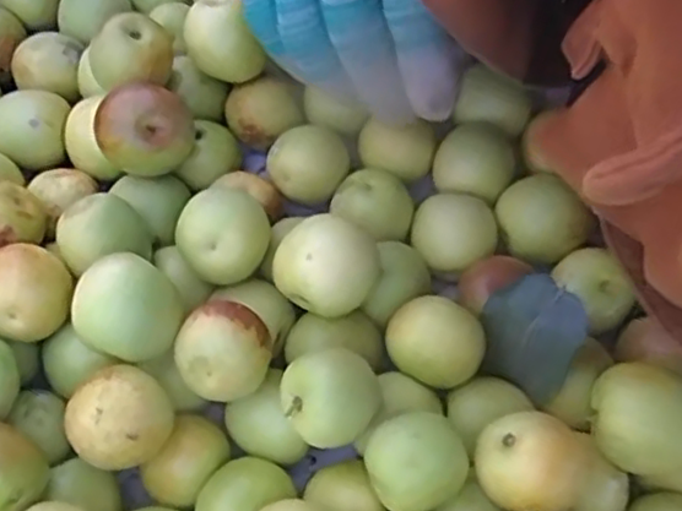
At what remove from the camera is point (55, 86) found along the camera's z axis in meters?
0.374

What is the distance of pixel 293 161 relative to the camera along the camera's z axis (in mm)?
344

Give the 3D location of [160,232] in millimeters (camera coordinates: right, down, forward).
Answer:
(-76, -10, 335)

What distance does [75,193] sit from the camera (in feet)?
1.115

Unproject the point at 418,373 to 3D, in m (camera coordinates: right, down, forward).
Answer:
(0.029, 0.044, 0.300)

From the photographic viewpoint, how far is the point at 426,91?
0.971ft

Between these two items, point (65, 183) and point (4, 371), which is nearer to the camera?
point (4, 371)

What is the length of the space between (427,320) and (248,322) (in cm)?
6.6

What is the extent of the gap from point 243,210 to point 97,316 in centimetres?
6.9

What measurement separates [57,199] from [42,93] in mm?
56

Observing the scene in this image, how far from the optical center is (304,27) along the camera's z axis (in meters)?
0.291

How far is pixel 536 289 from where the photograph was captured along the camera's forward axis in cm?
29.9

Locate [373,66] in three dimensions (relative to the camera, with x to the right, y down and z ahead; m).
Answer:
(0.012, -0.069, 0.295)

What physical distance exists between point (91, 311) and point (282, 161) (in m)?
0.111

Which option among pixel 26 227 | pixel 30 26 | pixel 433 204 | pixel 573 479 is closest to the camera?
pixel 573 479

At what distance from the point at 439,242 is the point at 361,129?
0.065 m

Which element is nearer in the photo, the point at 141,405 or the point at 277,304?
the point at 141,405

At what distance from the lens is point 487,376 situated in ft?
1.001

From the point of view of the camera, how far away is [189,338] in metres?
0.283

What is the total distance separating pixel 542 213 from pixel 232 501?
17.0 centimetres

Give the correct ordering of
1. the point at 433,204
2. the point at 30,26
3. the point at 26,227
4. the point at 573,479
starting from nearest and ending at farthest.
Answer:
the point at 573,479 → the point at 26,227 → the point at 433,204 → the point at 30,26

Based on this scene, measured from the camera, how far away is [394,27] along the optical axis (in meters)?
0.283
